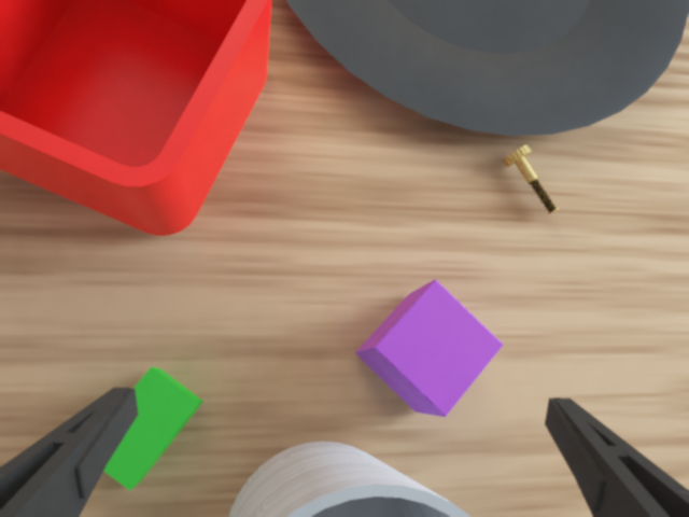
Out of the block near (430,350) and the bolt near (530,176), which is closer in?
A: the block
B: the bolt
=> A
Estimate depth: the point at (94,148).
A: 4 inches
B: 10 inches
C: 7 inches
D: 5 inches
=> B
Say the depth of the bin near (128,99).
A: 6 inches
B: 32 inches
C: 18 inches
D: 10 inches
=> D
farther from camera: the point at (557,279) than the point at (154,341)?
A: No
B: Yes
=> B
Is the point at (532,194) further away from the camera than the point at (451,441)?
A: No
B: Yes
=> B
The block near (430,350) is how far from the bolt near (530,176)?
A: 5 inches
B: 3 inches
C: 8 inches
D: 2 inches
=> A
